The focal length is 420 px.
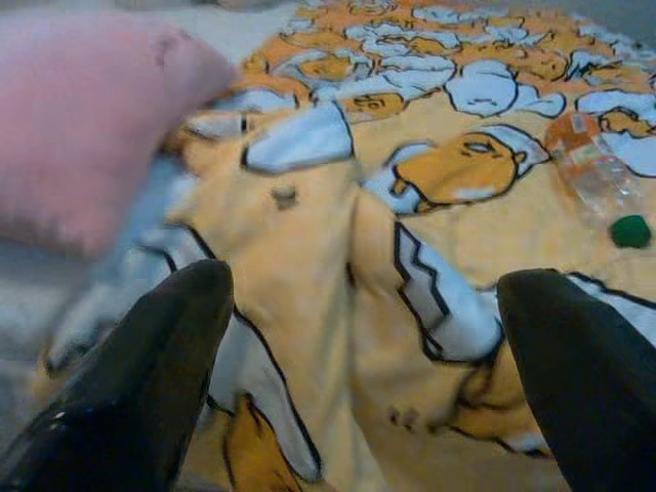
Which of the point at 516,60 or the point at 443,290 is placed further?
the point at 516,60

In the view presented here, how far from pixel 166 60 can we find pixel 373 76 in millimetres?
353

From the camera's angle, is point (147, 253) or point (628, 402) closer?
point (628, 402)

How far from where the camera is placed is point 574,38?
0.878m

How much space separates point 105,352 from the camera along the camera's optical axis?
64 mm

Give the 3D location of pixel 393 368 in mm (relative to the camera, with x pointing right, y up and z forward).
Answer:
(46, -93, 313)

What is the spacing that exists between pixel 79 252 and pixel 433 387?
0.909 ft

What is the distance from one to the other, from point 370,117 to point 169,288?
511 mm

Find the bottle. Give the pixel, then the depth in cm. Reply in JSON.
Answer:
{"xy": [595, 174], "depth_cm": 41.5}

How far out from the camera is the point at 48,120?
12.76 inches

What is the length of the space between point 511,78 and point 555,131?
0.228 meters

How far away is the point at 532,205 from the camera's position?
1.344 ft

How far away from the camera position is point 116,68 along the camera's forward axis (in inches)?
15.60

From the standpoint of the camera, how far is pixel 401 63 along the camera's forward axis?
2.468ft

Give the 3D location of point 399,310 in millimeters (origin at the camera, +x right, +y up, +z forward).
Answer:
(50, -48, 309)

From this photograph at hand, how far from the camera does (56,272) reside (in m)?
0.307

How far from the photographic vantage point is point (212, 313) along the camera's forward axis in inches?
3.43

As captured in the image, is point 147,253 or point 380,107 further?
point 380,107
